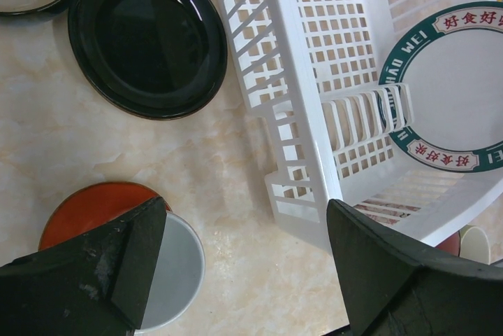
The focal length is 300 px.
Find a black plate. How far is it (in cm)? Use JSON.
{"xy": [149, 52], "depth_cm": 29.5}
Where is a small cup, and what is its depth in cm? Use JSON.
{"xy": [177, 269], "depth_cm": 22.0}
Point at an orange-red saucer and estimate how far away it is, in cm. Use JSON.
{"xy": [89, 206], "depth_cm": 26.8}
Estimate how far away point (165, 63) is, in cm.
30.2
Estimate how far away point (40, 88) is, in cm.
26.6
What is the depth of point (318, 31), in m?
0.397
